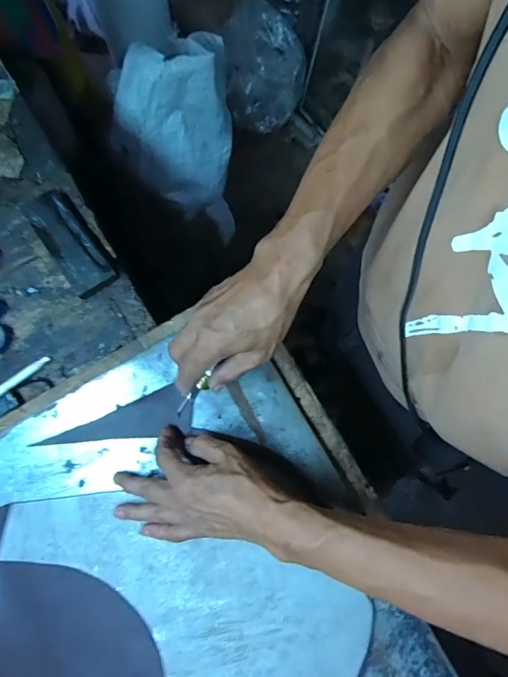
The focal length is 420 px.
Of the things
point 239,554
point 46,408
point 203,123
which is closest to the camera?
point 239,554

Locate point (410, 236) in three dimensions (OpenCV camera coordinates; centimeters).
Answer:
(13.2, -8.6, 35.5)

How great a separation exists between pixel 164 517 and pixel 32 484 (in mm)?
147

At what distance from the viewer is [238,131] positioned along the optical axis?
4.643 ft

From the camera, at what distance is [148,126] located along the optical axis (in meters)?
0.92

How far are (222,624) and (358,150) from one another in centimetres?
43.2

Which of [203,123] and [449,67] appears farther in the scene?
[203,123]

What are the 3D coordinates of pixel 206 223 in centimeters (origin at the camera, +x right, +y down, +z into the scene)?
(-13.4, -32.5, 118.0)

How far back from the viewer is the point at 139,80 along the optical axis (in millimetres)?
862

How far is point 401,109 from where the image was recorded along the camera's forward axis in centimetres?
32.2

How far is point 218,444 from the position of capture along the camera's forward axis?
381 mm

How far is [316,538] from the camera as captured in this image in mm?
310

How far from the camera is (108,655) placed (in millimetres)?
387

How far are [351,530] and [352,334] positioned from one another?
0.891 feet

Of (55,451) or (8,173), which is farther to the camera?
(8,173)

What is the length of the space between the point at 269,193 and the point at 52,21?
0.87 m

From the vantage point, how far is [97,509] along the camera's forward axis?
0.42 m

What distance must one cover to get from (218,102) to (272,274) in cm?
80.7

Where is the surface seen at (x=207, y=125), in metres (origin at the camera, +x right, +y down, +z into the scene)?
(-0.109, -0.505, 0.996)

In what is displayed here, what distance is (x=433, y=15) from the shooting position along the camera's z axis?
0.29m

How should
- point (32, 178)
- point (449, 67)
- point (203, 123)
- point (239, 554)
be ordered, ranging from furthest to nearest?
point (203, 123) > point (32, 178) > point (239, 554) > point (449, 67)

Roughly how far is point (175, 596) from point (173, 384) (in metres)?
0.20

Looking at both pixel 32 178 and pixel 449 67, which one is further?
pixel 32 178
